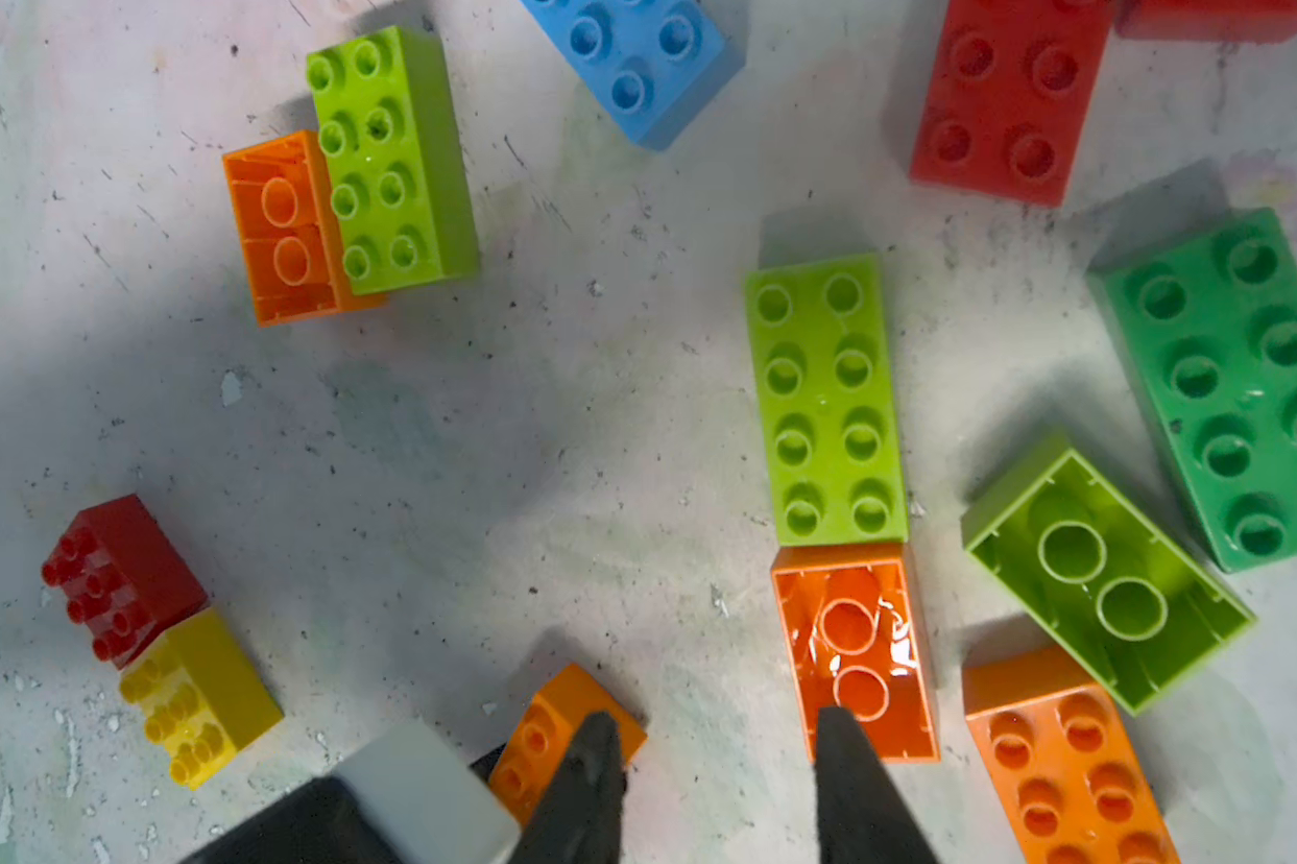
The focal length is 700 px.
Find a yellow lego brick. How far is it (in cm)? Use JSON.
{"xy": [199, 695], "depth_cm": 24.8}
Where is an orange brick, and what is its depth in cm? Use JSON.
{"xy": [1041, 717], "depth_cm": 16.1}
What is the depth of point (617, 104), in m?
0.171
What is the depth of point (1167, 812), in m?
0.171
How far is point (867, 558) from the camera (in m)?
0.161
